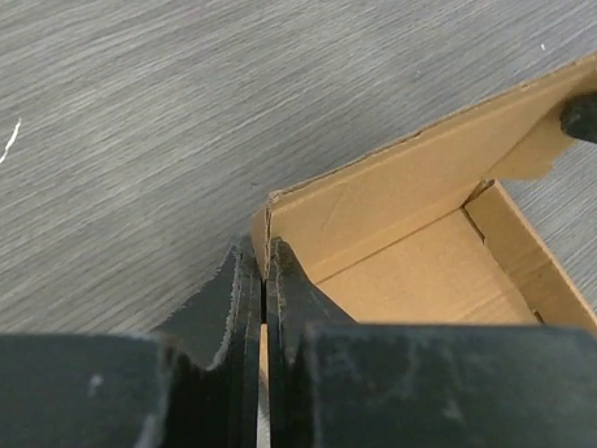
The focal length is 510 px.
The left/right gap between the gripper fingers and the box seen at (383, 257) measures 6cm to the right.
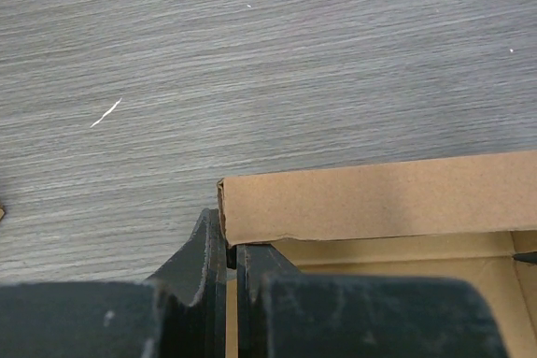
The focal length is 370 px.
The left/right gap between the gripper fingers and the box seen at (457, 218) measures 7cm to the right.
